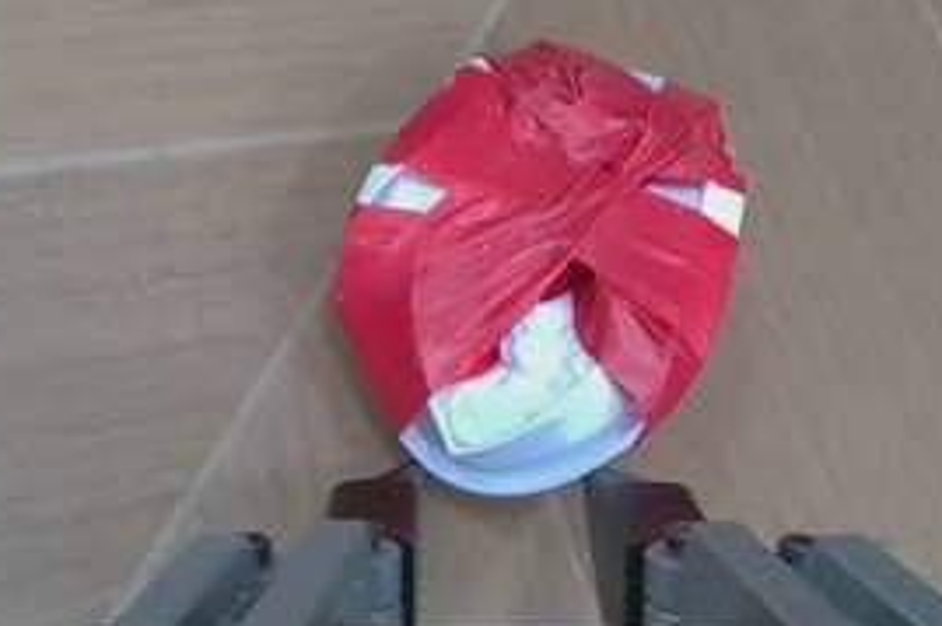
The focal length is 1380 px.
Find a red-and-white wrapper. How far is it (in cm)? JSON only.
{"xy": [537, 260], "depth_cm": 21.6}
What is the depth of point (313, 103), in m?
0.265
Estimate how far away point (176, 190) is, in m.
0.247
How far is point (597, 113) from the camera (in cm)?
22.5
